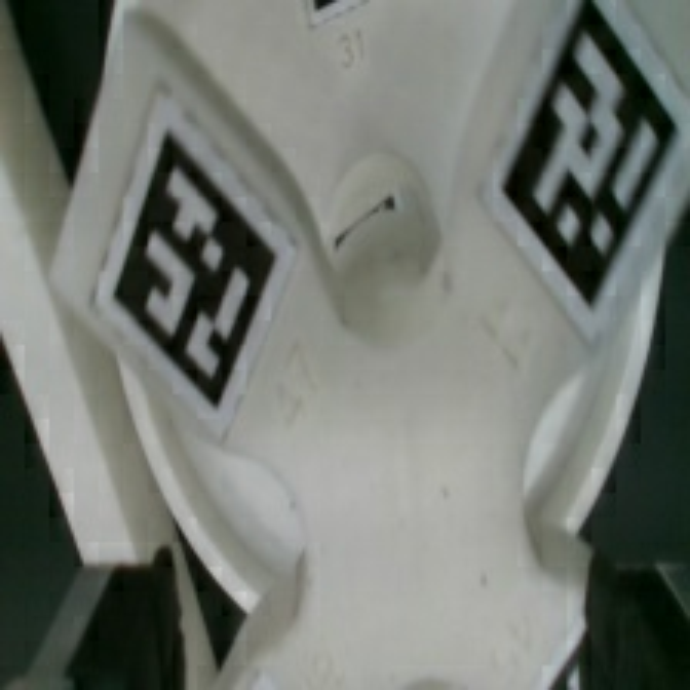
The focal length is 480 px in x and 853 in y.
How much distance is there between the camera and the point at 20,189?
16.1 cm

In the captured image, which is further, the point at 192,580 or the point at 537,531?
the point at 192,580

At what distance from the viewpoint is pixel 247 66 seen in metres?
0.169

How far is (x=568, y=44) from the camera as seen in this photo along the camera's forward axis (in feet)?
0.232

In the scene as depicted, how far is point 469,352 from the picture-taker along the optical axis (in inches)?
3.16

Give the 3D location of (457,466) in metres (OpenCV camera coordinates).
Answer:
(0.019, 0.012, 0.085)

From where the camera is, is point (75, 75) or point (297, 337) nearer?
point (297, 337)

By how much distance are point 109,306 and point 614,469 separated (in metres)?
0.206

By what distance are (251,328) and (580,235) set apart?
53mm

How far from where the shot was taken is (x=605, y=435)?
0.615ft

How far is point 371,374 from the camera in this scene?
0.081 meters

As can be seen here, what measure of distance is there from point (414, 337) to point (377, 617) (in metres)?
0.032

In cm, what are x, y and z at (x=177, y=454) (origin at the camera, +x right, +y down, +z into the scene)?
(-6.8, 2.5, 19.0)

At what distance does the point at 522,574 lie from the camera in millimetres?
89

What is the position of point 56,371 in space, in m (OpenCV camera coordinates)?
(-0.103, 0.006, 0.172)

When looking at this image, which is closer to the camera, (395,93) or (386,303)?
(386,303)

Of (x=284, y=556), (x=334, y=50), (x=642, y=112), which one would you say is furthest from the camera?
(x=284, y=556)

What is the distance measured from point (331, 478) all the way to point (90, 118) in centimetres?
14.3

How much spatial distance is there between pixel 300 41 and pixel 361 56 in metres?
0.022

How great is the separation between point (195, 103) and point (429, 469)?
5.1 centimetres

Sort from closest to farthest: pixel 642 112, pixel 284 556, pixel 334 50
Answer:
1. pixel 642 112
2. pixel 334 50
3. pixel 284 556

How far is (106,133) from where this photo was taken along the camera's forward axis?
0.244ft

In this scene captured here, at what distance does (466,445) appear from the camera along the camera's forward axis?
0.084m
